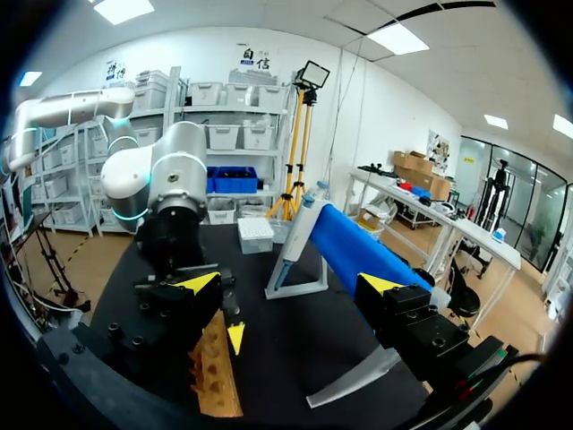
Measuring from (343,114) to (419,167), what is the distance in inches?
67.07

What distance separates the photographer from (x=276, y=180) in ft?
7.33

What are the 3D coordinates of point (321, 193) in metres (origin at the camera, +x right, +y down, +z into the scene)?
(0.049, -0.025, 0.288)

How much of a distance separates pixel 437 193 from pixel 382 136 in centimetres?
132.7

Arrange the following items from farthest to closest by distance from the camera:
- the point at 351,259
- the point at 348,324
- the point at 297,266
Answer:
the point at 297,266
the point at 348,324
the point at 351,259

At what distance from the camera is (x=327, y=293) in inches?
17.98

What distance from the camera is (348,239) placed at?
233mm

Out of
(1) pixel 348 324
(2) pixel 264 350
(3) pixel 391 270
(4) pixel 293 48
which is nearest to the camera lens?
(3) pixel 391 270

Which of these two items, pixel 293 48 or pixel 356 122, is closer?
pixel 293 48

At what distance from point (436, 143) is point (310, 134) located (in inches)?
125.45

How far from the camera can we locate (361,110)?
243.8cm

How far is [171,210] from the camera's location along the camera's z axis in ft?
0.66

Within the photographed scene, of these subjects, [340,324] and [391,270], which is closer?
[391,270]

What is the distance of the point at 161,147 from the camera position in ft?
0.81

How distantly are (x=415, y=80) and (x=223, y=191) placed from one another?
357.0 centimetres

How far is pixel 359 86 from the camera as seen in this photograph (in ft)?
7.45

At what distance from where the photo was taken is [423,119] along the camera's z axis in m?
2.86

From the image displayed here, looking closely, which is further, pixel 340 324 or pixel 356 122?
pixel 356 122

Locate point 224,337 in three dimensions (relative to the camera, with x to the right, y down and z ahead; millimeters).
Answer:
(-107, 207, 241)

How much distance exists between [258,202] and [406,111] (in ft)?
10.10

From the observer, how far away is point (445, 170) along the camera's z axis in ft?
11.70

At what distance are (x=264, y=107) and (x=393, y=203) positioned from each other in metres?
2.50

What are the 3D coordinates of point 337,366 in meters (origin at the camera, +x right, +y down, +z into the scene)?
(0.089, 0.300, 0.259)
